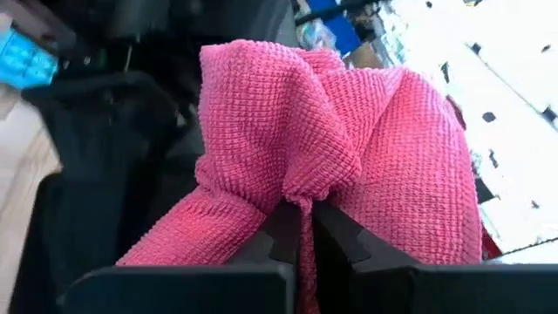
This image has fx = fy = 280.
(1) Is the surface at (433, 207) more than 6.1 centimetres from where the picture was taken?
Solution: Yep.
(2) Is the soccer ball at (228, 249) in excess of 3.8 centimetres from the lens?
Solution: I'd need a view that shows the soccer ball, and this one doesn't.
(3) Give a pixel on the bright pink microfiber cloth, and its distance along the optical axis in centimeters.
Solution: (349, 157), 9.0 centimetres
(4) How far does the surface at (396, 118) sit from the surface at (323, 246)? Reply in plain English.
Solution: It's about 5.5 centimetres.
